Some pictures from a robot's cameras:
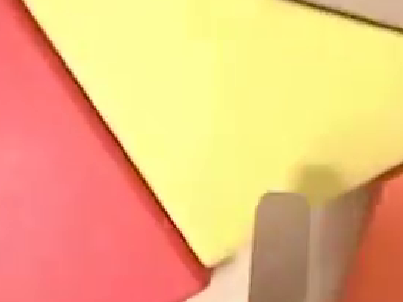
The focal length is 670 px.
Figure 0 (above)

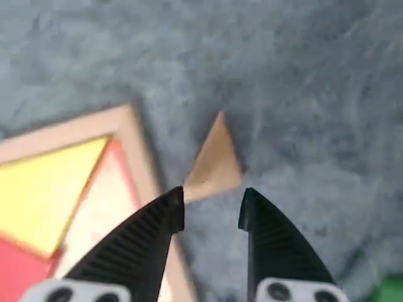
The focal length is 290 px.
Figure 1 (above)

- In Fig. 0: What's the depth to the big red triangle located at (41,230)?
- The distance between the camera and the big red triangle located at (41,230) comes out to 0.131m.
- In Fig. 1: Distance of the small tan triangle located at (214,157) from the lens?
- Along the camera's viewing axis, the small tan triangle located at (214,157) is 0.130m out.
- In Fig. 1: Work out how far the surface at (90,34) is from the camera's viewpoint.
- The surface at (90,34) is at a depth of 0.126m.
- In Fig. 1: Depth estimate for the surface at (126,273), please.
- The surface at (126,273) lies at roughly 0.080m from the camera.
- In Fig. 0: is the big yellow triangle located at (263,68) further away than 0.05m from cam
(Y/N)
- Y
